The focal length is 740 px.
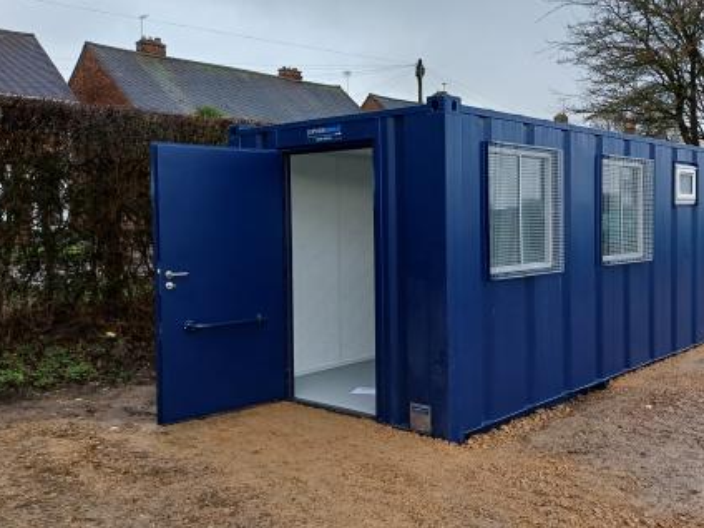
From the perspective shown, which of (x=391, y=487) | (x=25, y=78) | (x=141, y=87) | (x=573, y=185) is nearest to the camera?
(x=391, y=487)

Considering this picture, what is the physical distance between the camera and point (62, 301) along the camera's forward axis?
23.2 ft

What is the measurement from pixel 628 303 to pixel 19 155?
5437mm

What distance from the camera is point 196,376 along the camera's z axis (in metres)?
5.19

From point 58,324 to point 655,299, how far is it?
5.57m

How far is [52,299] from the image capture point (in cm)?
700

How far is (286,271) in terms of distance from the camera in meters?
5.71

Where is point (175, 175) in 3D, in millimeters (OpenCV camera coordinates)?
(-1149, -581, 4933)

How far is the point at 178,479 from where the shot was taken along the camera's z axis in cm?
414

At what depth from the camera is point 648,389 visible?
602 cm

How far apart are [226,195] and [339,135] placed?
89cm

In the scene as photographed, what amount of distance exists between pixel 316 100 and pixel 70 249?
2648cm

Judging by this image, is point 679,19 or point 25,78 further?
point 25,78

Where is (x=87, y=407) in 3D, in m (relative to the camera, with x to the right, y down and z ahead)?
(-1.95, 1.06, 5.67)

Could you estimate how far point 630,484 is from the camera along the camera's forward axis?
3984 mm

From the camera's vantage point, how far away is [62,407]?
5.69 meters

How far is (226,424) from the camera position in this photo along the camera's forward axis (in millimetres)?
5135

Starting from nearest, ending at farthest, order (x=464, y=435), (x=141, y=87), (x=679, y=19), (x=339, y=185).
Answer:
(x=464, y=435) < (x=339, y=185) < (x=679, y=19) < (x=141, y=87)

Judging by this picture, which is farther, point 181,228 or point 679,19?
point 679,19

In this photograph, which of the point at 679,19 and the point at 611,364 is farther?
the point at 679,19

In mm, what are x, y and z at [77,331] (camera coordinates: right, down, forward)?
(-2558, 627, 7163)

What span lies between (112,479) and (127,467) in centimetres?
18

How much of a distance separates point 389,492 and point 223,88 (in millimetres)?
26680
